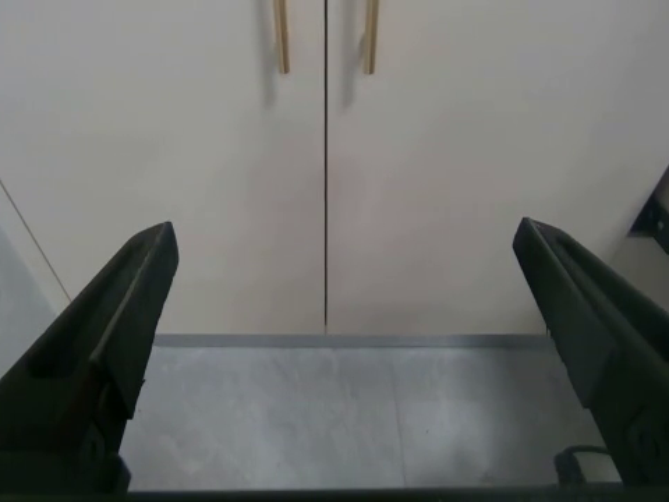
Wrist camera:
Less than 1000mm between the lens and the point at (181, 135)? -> yes
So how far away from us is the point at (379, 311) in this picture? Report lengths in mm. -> about 778mm
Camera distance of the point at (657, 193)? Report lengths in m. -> about 0.620m
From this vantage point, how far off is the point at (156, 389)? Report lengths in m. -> about 0.853m
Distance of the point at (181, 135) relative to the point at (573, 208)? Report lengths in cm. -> about 51.6cm
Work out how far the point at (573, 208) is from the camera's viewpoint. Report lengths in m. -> about 0.624m
